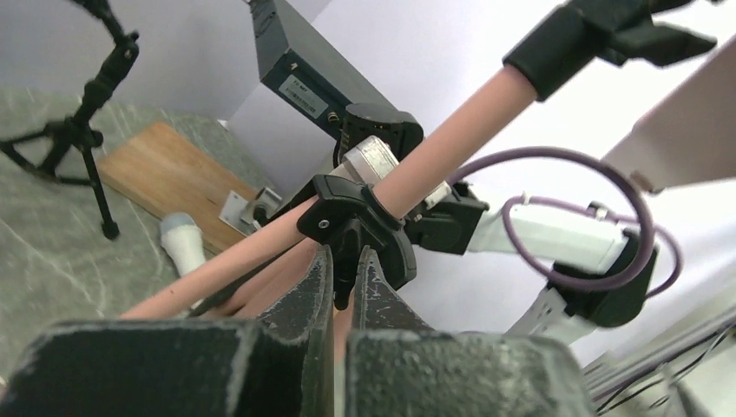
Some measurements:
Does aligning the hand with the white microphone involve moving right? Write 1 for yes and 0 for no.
0
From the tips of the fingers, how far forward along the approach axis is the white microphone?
178 millimetres
